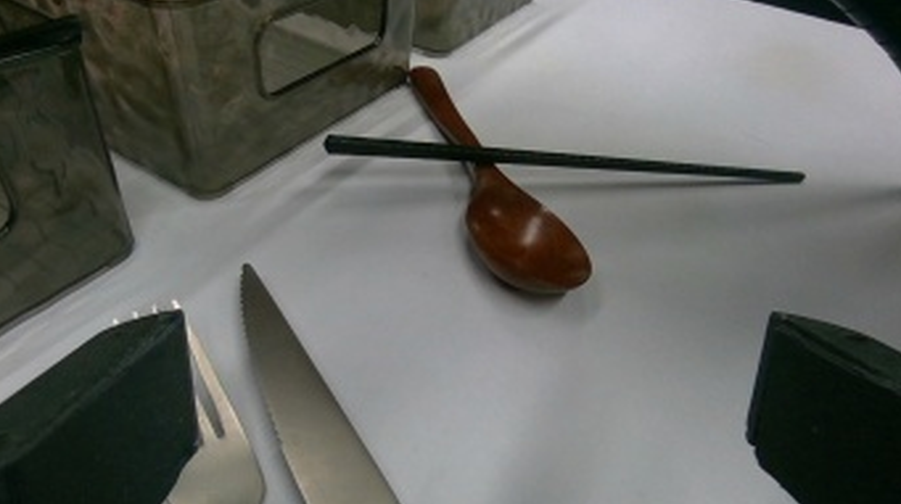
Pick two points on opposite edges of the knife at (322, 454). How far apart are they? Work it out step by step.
Physical size ≈ 2.0 cm
Endpoints: (293, 473), (356, 434)
Size in pixels = √((356 - 293)² + (473 - 434)²) = 74 px
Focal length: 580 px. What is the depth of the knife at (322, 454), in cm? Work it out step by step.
Depth = focal length × physical size / size in pixels = 580 × 2.0 / 74 = 15.7 cm
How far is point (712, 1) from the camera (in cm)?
46.7
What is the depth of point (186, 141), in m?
0.21
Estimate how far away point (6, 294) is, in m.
0.17
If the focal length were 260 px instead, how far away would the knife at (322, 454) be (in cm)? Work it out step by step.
Depth = focal length × physical size / size in pixels = 260 × 2.0 / 74 = 7.0 cm
